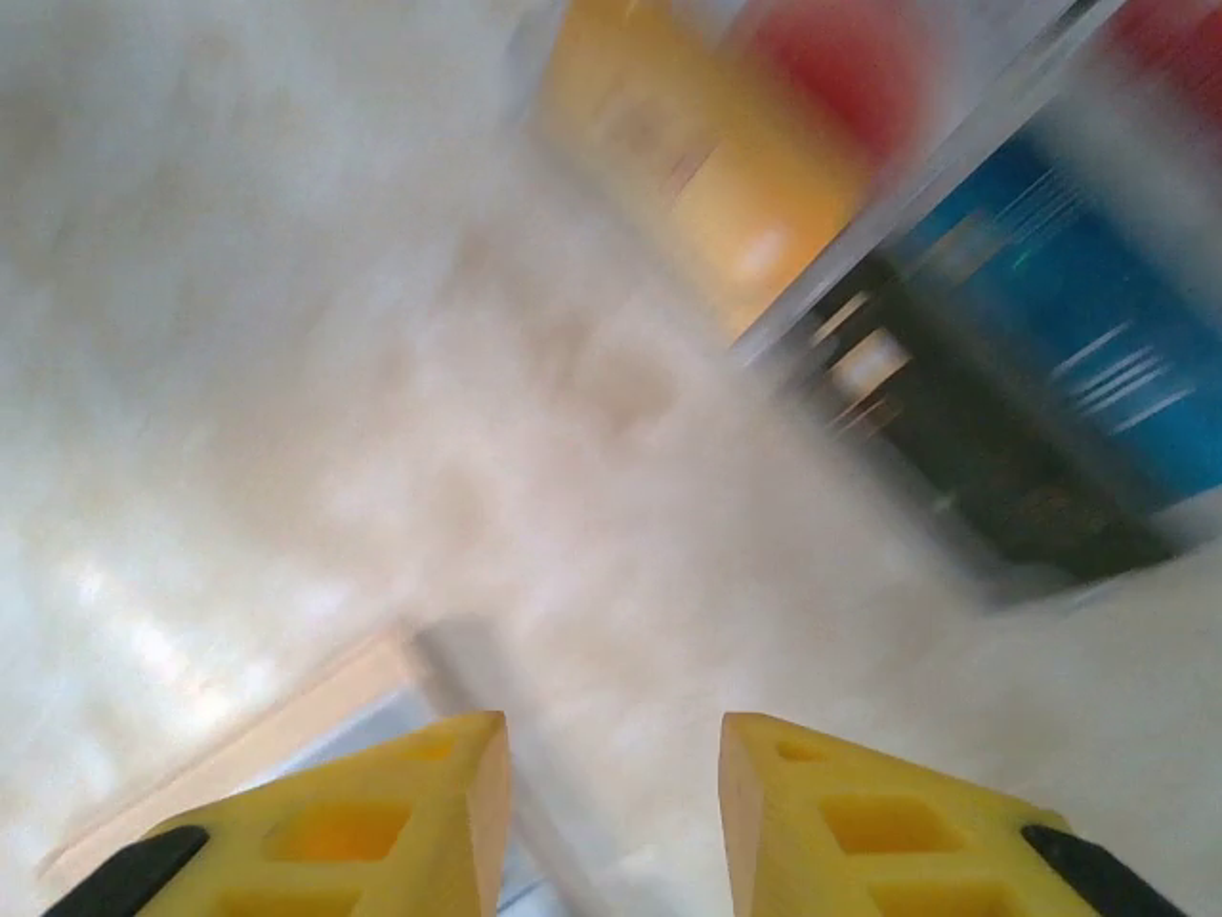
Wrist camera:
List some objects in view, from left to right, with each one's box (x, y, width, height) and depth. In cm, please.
yellow package: [540, 0, 329, 338]; 18.1 cm
red round object: [747, 0, 183, 170]; 15.7 cm

